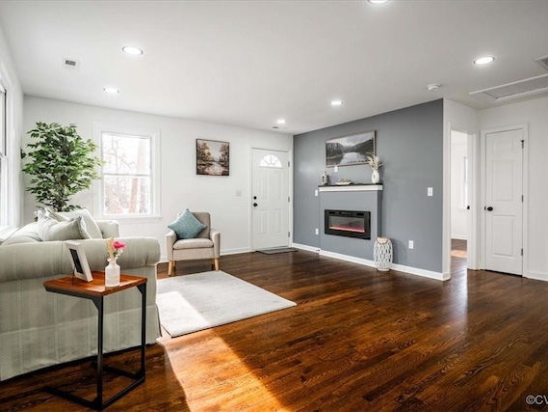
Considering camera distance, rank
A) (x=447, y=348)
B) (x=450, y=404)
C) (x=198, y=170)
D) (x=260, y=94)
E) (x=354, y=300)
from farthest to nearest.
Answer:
(x=198, y=170) > (x=260, y=94) > (x=354, y=300) > (x=447, y=348) > (x=450, y=404)

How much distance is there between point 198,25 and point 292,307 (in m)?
2.65

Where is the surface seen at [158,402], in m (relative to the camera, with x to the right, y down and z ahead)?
(-0.62, 1.06, 1.74)

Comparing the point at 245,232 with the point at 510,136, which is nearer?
the point at 510,136

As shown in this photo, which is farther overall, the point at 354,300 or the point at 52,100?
the point at 52,100

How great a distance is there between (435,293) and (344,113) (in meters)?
3.00

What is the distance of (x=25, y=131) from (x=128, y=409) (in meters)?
4.22

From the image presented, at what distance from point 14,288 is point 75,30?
2.03 meters

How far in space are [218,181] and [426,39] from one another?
4.18 meters

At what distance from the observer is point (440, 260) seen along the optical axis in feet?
14.2

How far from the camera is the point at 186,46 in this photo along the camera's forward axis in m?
2.90

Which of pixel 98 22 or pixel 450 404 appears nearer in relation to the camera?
pixel 450 404

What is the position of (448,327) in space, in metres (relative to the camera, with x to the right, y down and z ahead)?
(1.49, 1.04, 2.73)

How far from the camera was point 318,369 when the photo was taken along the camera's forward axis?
6.86 ft

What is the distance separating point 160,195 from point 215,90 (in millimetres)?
2181

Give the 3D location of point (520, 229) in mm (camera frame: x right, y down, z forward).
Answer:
(3482, 327, 4500)

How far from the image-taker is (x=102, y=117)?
16.1 ft

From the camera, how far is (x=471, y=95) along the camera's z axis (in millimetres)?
4118

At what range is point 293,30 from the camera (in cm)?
259

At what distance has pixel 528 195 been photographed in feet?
14.5

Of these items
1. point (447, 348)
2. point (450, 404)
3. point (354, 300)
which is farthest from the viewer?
point (354, 300)

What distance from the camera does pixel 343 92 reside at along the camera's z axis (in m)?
4.12

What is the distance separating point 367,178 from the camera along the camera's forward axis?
5.40 meters
